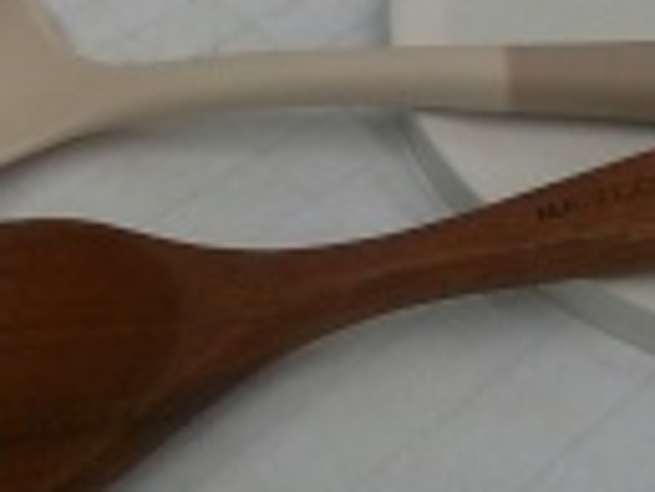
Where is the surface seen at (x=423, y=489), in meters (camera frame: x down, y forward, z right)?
(0.042, 0.194, 0.017)

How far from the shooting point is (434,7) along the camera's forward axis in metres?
0.259

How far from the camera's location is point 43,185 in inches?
9.91

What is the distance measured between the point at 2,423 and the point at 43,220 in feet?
0.148

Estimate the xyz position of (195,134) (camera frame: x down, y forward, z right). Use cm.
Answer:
(-2.6, 25.6, -3.0)

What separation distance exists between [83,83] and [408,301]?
0.336 ft

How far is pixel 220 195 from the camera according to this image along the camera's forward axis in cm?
24.3

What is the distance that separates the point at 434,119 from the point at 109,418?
0.310 ft

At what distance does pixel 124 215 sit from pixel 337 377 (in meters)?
0.065

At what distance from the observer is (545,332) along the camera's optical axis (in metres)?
0.211

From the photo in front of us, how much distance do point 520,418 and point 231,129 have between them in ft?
0.325

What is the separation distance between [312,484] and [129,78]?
0.104m

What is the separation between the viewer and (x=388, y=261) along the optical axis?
0.197m

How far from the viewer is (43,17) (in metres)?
0.270

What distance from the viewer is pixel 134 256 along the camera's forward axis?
0.210 metres

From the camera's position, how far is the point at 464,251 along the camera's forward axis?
0.196m

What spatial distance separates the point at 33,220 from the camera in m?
0.222

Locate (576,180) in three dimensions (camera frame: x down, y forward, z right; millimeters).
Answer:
(-12, 200, 46)
